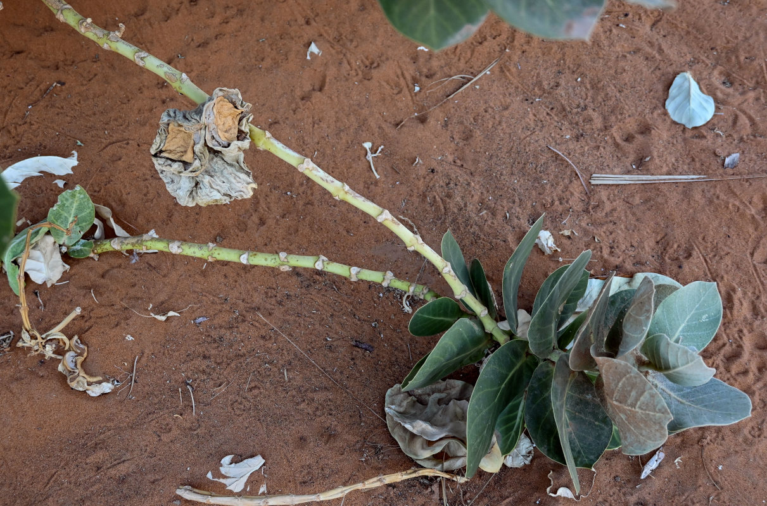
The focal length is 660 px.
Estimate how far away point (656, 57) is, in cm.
97.0
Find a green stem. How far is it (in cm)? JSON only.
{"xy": [261, 259], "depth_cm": 71.3}
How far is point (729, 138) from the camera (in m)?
0.903
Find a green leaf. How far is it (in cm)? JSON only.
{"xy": [493, 399], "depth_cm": 65.1}
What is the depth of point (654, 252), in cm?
84.5
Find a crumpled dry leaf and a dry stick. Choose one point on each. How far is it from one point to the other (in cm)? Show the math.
Crumpled dry leaf: pixel (435, 425), depth: about 73.0 cm
Dry stick: pixel (311, 497), depth: about 72.3 cm
Offset in the image plane: about 15.6 cm
Depth offset = 73.0 - 72.3 = 0.7 cm
Straight-line distance = sqrt(offset in the image plane^2 + depth offset^2) = sqrt(15.6^2 + 0.7^2) = 15.6 cm
